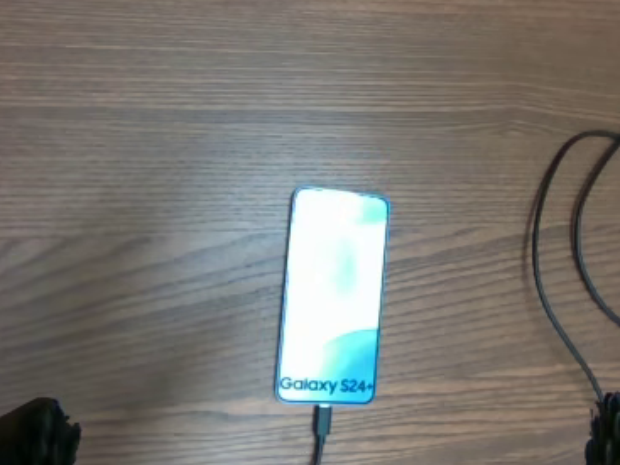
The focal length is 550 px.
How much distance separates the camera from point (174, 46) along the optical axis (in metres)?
0.408

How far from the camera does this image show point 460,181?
1.479ft

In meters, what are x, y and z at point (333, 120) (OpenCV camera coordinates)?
(0.019, -0.087, 0.430)

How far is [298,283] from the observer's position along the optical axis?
1.335ft

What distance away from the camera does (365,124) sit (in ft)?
1.431

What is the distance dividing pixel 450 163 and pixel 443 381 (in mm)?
177

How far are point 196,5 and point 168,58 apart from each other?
1.83 inches

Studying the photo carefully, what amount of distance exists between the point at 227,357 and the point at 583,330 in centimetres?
30.6

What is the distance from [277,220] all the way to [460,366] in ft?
0.618

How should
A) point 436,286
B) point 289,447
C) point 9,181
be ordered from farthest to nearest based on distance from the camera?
point 436,286 > point 289,447 > point 9,181

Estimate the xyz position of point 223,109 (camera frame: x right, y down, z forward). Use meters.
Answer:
(-0.063, -0.092, 0.412)

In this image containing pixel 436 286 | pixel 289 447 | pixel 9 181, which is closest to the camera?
pixel 9 181

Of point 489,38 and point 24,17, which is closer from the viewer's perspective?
point 24,17

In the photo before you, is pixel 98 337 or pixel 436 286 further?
pixel 436 286

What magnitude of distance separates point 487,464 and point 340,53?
13.86 inches

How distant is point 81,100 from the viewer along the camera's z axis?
391 mm

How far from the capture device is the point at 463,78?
459 millimetres

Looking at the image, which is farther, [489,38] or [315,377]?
[489,38]

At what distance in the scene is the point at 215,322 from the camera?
1.310 feet

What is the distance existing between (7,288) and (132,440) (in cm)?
13.2

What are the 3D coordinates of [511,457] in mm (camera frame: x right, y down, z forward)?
(166, 186, 443)

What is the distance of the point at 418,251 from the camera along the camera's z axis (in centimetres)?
43.8

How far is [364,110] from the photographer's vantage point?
437 mm
